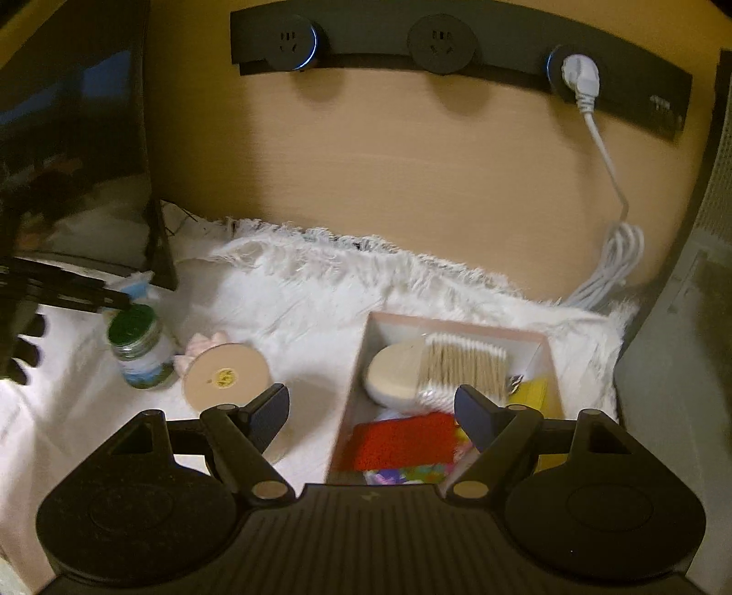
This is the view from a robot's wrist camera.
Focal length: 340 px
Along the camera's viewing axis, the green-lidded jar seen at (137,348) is 28.8 cm out.
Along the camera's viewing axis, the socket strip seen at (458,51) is 22.8 cm out.
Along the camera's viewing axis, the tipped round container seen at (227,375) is 23.5 cm out.
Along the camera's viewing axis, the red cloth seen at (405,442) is 26.9 cm out.
